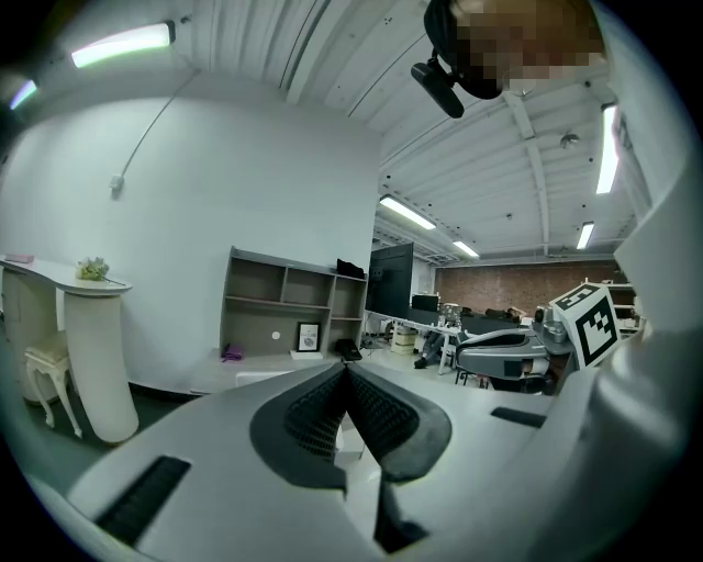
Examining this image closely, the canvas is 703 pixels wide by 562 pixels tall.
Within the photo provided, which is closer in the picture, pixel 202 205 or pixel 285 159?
pixel 202 205

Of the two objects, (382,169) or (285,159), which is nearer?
(285,159)

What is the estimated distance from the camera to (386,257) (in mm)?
1713

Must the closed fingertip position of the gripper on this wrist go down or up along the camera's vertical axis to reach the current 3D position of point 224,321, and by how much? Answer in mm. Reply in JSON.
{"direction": "down", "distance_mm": 172}

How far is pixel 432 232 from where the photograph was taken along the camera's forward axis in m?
3.656

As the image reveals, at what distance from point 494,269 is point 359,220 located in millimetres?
5125

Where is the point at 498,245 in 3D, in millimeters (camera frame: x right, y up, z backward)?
(4075, 957, -3563)

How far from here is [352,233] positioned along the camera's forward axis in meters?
1.260

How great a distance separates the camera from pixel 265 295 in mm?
934

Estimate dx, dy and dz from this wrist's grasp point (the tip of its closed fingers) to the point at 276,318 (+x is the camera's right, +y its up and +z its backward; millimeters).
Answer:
(-459, -188, -866)

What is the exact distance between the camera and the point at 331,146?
115.3 centimetres

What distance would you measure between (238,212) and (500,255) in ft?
20.042

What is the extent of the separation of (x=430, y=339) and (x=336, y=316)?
261.2 centimetres

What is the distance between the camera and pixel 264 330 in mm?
934

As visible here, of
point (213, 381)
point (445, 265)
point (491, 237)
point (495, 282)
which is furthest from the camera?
point (445, 265)

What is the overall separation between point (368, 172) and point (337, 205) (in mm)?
514

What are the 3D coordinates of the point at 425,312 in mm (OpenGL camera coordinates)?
(1410, -586, -2840)

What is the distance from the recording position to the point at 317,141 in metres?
1.095

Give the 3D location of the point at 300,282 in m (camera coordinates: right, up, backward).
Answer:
(-0.310, -0.015, -1.047)

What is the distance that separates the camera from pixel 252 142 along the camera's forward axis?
2.790ft

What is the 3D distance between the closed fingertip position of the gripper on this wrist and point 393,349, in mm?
3703

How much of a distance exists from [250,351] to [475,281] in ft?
19.080

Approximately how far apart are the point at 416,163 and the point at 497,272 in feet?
14.247

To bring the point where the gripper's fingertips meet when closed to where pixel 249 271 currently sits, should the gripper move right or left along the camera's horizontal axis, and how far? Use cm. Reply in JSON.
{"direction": "left", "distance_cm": 58.4}

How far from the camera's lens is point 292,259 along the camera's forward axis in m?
1.033

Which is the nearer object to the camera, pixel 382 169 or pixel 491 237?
pixel 382 169

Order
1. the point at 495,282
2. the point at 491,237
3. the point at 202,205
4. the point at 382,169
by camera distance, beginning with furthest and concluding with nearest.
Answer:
the point at 495,282
the point at 491,237
the point at 382,169
the point at 202,205
